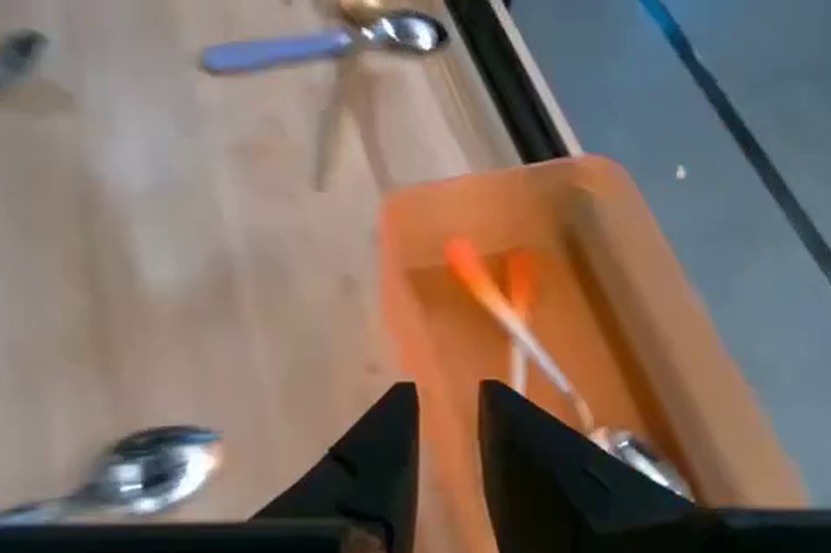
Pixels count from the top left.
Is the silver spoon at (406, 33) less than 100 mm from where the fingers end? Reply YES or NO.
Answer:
NO
